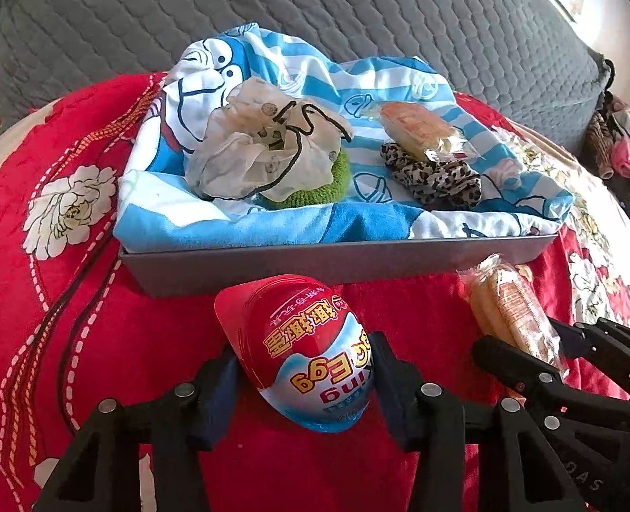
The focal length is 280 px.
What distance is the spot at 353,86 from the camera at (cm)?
approximately 24.2cm

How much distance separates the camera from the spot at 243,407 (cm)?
approximately 10.6cm

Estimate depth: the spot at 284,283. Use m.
approximately 0.103m

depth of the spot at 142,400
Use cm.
approximately 9.7cm

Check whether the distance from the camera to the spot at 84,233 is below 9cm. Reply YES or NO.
NO

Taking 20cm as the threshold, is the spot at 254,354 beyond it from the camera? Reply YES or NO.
NO

